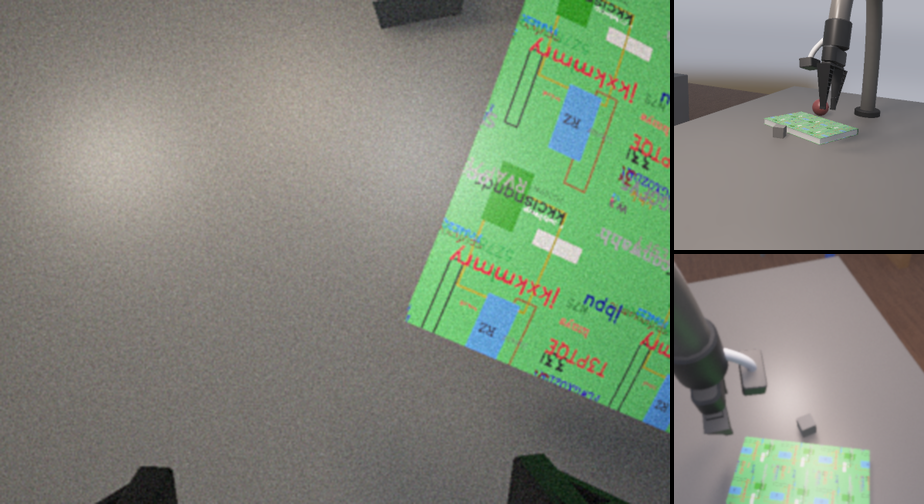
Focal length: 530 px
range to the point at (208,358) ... 8.1 in.
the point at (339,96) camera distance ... 7.3 in.
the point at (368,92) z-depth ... 7.2 in.
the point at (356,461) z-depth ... 7.9 in.
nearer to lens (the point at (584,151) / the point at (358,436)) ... The point at (584,151).
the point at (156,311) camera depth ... 8.2 in.
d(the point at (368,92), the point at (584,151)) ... 3.0 in.
